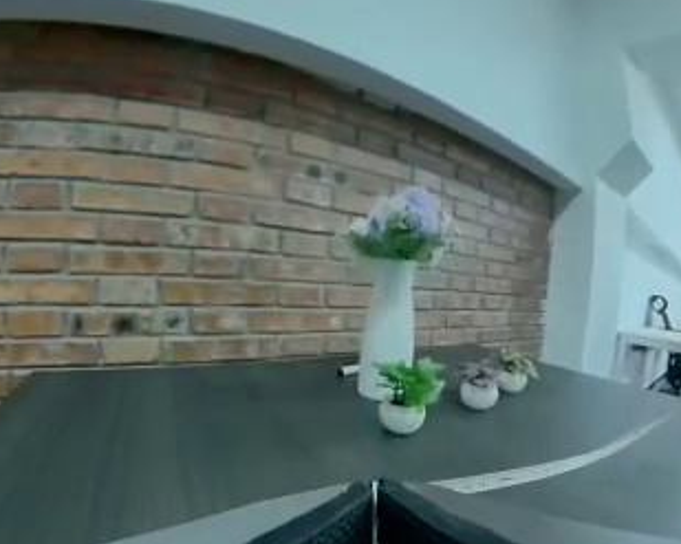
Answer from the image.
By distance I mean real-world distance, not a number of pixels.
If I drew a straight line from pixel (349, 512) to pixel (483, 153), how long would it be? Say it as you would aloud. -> forty-seven inches
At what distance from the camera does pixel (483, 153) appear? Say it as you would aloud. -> forty-two inches
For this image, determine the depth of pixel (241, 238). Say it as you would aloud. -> twenty-seven inches
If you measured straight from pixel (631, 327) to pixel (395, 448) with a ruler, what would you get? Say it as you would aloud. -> one hundred six inches
